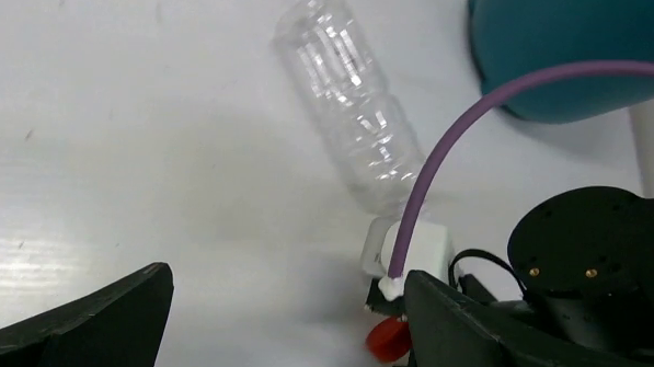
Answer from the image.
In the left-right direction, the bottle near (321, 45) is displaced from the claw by 2 cm to the right.
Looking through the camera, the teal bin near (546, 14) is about 40 cm away.
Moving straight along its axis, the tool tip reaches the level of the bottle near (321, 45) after 28 cm.
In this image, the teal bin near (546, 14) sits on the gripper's right.
